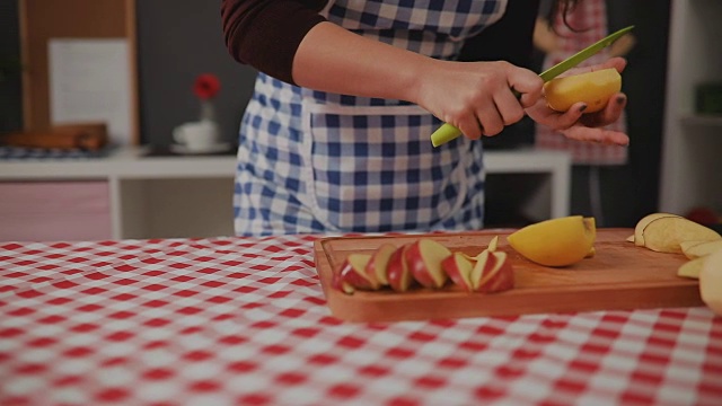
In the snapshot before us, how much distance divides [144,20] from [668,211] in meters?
1.91

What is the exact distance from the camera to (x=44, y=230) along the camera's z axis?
232 centimetres

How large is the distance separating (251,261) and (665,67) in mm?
2477

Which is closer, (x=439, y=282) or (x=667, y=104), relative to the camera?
(x=439, y=282)

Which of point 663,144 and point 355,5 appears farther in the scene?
point 663,144

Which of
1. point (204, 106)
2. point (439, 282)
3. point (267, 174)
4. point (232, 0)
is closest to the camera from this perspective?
point (439, 282)

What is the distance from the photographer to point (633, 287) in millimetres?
803

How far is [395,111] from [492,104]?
467 millimetres

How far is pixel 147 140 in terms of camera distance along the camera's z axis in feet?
9.19

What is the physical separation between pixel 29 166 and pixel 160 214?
532 mm

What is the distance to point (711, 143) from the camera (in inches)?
110

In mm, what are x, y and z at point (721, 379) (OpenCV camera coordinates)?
(284, 139, 632)

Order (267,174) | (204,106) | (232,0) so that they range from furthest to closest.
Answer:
1. (204,106)
2. (267,174)
3. (232,0)

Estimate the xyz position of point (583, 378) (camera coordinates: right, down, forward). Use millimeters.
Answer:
(174, 137, 625)

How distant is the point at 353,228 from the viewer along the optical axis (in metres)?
1.34

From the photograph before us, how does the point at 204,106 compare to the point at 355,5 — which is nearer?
the point at 355,5

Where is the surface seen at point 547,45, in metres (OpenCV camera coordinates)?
(0.63, -0.53, 2.72)

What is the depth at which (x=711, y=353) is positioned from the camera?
68cm

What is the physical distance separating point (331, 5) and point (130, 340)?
678 millimetres

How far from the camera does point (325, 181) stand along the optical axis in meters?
1.34

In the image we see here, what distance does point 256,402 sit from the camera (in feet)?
1.91

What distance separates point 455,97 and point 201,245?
1.31 ft

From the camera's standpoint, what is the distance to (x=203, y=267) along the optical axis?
3.10 feet
